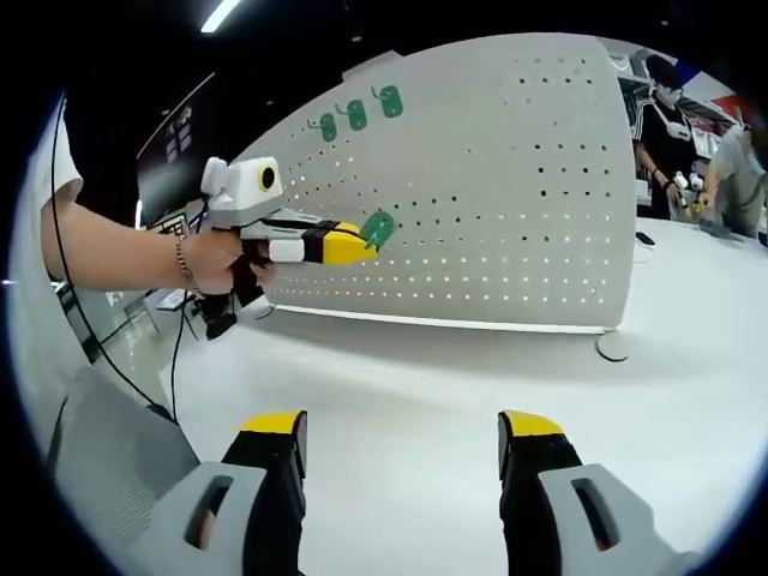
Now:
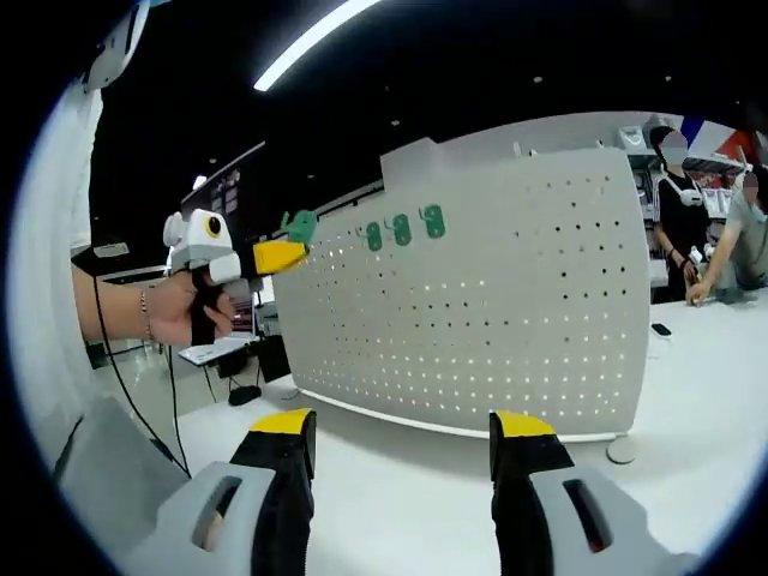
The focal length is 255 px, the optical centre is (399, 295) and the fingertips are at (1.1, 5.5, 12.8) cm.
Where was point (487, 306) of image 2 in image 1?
[458, 202]
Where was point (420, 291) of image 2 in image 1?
[384, 187]
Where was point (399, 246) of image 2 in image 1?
[354, 131]
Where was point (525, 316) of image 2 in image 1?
[499, 211]
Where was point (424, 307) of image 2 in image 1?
[390, 206]
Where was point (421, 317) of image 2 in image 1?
[388, 216]
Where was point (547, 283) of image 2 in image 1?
[523, 179]
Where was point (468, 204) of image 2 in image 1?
[427, 84]
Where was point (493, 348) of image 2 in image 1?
[467, 246]
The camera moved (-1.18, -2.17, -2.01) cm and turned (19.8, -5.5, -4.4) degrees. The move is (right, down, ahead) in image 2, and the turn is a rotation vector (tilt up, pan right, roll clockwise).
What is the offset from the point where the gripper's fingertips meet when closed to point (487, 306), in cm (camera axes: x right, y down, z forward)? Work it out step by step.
In image 1: (458, 202)
Lens distortion: too large to triangulate
Depth ~ 30.6 cm
Right of the camera ~ 11.1 cm
Down from the camera ~ 1.4 cm
From the fingertips = (right, down, depth) - fingertips = (11.1, 1.4, 30.6) - (1.1, 5.5, 12.8) = (10.0, -4.1, 17.8) cm
Between the fingers? no
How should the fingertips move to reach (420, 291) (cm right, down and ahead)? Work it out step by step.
In image 1: (384, 187)
Lens distortion: too large to triangulate
Depth ~ 35.6 cm
Right of the camera = (x - centre x) * depth / focal length = (420 - 399) * 35.6 / 255 = 2.9 cm
Down from the camera = (y - centre y) * depth / focal length = (291 - 295) * 35.6 / 255 = -0.6 cm
From the fingertips = (right, down, depth) - fingertips = (2.9, -0.6, 35.6) - (1.1, 5.5, 12.8) = (1.8, -6.1, 22.8) cm
Between the fingers? no
